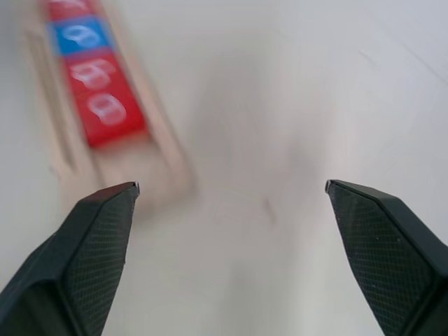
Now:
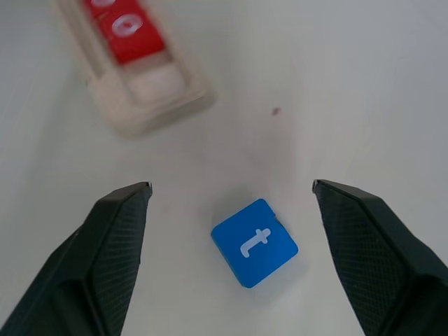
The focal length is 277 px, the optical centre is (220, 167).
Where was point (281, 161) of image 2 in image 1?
[258, 267]
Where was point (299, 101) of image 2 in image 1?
[289, 187]
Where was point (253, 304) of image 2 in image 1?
out of view
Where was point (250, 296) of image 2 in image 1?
out of view
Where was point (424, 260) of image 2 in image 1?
on the gripper
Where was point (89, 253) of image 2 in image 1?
on the gripper
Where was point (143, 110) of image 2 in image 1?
hidden
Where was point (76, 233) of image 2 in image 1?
on the gripper
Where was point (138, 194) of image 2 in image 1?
on the gripper
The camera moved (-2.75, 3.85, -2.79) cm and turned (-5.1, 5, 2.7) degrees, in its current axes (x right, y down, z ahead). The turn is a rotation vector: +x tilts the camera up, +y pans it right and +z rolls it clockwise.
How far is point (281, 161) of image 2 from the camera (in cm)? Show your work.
Same point in image 1: (258, 267)
Lens distortion: small
With the camera's turn undone = (258, 267) rotated by (5.1, -5, -2.7) degrees = (237, 238)
Disparity in y = 238 - 161 = 77 px
Pixels from centre = 238 - 167 = 71 px
Depth = (focal length * move down - pixels from centre * move ahead) / disparity = (277 * 3.85 - 71 * (-2.79)) / 77 = (1066.45 - (-198.09)) / 77 = 1264.54 / 77 = 16.4 cm
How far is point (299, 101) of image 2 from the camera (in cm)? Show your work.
Same point in image 1: (289, 187)
Lens distortion: small
With the camera's turn undone = (289, 187) rotated by (5.1, -5, -2.7) degrees = (264, 160)
Disparity in y = 160 - 101 = 59 px
Pixels from centre = 160 - 167 = -7 px
Depth = (focal length * move down - pixels from centre * move ahead) / disparity = (277 * 3.85 - (-7) * (-2.79)) / 59 = (1066.45 - 19.53) / 59 = 1046.92 / 59 = 17.7 cm
